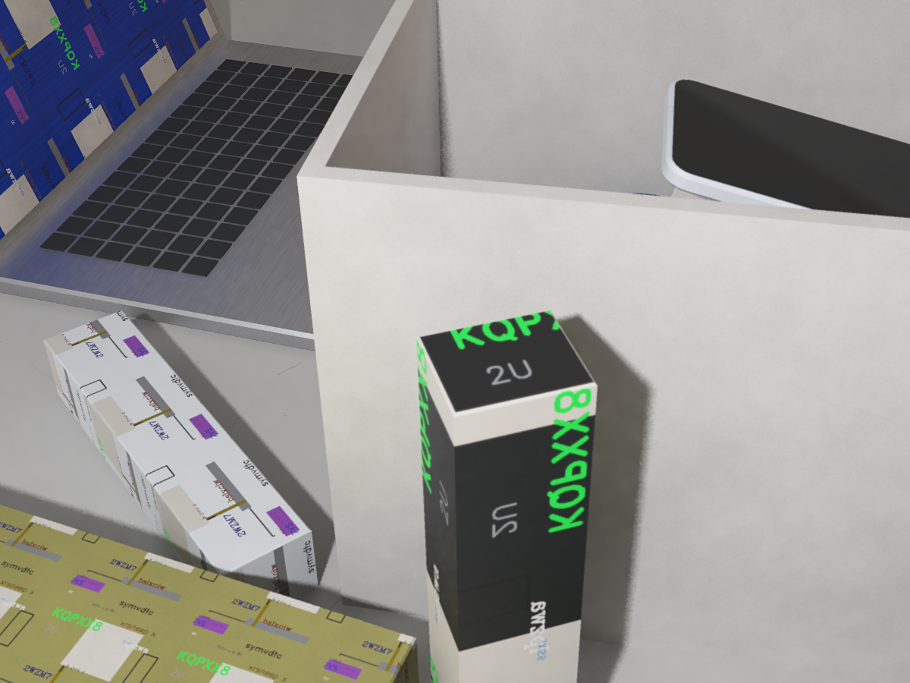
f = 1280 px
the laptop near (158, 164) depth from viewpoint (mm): 847
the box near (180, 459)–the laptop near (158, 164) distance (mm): 319
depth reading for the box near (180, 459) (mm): 587
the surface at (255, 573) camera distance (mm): 544
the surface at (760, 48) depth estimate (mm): 574
